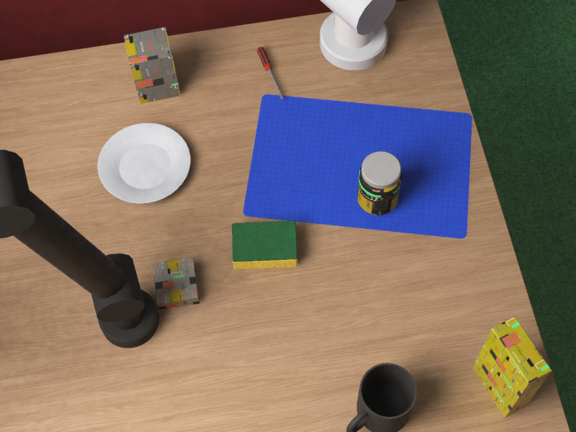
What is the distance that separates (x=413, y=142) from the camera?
5.618 ft

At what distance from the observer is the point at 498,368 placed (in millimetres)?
1408

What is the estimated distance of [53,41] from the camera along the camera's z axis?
2.086 meters

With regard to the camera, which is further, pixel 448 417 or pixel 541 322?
pixel 541 322

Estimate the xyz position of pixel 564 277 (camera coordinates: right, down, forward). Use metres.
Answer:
(0.715, 0.159, 2.473)

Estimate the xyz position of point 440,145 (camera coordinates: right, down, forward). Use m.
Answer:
(0.272, -0.126, 1.708)

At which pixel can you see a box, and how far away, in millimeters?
[510, 366], 1358 millimeters

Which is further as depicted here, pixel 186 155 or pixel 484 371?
pixel 186 155

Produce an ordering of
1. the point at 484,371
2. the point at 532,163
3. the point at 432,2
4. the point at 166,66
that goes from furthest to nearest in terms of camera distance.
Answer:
the point at 532,163 → the point at 432,2 → the point at 166,66 → the point at 484,371

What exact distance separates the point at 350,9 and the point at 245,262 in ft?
1.552

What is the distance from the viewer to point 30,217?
1.118 m

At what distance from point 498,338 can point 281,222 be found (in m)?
0.429

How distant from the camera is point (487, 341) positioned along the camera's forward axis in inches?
55.23

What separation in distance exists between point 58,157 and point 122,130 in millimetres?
124

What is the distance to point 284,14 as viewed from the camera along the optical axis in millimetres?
2136

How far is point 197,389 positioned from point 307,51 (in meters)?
0.681

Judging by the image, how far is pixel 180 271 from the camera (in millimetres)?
1576

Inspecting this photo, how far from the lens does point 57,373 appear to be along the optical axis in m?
1.530
